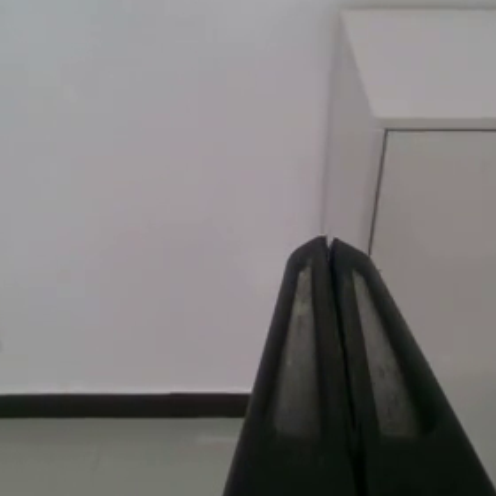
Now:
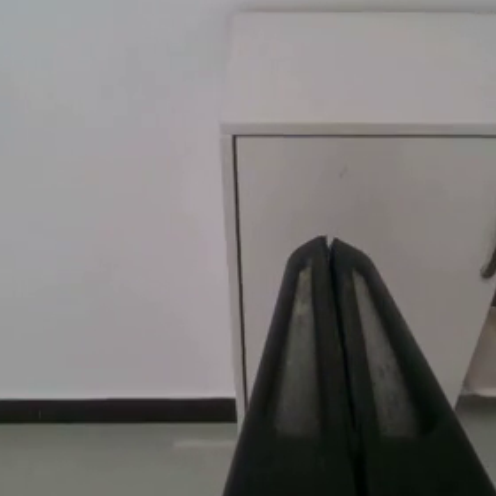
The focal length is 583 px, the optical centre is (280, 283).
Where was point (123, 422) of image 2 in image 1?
[186, 416]
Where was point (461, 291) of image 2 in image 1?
out of view
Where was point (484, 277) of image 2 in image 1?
out of view
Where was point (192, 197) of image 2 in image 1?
[277, 193]
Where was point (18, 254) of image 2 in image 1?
[100, 249]
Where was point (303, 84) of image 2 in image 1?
[441, 79]
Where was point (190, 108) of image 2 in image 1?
[284, 105]
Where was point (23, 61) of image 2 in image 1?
[125, 57]
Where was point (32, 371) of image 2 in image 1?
[102, 365]
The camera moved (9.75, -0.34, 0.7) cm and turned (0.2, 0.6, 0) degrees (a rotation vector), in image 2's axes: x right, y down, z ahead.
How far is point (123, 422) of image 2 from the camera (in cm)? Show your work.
In image 1: (186, 416)
Lens distortion: small
With the camera's turn undone = (186, 416) rotated by (-0.2, -0.6, 0) degrees = (180, 418)
Shift in x = 180 - 123 = 57 px
Pixels from centre = 180 - 280 = -100 px
Depth = (focal length × move right - pixels from centre × move ahead) / shift = (583 × 9.75 - (-100) × 0.7) / 57 = (5684.25 - (-70)) / 57 = 5754.25 / 57 = 101.0 cm
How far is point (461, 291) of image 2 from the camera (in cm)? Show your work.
In image 1: out of view, so can't triangulate
Depth by eye ≈ 49.3 cm
